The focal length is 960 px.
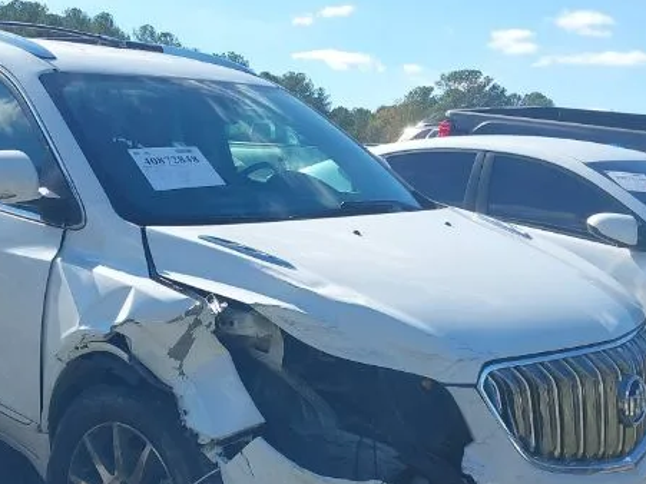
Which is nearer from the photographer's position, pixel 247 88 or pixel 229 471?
pixel 229 471

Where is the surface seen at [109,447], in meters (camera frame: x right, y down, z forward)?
(-0.69, 0.66, 3.02)

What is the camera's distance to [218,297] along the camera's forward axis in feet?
9.17

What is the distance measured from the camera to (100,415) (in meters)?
2.96

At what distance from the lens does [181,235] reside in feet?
10.0

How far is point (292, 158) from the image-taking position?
3.99 m

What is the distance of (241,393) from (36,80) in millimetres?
1631

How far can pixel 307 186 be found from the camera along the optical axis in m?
3.83

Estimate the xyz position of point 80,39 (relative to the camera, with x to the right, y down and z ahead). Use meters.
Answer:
(-1.16, -0.97, 4.59)

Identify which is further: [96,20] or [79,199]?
[96,20]

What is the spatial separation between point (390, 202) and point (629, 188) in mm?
2330

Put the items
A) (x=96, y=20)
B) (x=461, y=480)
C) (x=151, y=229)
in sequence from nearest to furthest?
(x=461, y=480) < (x=151, y=229) < (x=96, y=20)

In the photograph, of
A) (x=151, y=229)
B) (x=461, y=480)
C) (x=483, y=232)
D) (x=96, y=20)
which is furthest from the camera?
(x=96, y=20)

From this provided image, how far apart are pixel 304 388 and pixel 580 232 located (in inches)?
138

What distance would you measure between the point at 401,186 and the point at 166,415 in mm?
1878

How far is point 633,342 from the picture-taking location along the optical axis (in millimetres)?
3218

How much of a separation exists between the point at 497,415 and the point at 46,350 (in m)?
1.50

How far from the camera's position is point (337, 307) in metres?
2.70

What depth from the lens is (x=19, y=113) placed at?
3.58 meters

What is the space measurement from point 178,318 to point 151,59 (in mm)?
1794

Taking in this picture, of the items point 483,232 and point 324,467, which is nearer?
point 324,467

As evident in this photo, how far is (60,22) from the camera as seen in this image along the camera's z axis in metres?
44.9

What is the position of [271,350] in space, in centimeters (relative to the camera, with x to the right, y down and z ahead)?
(-15, 31, 275)
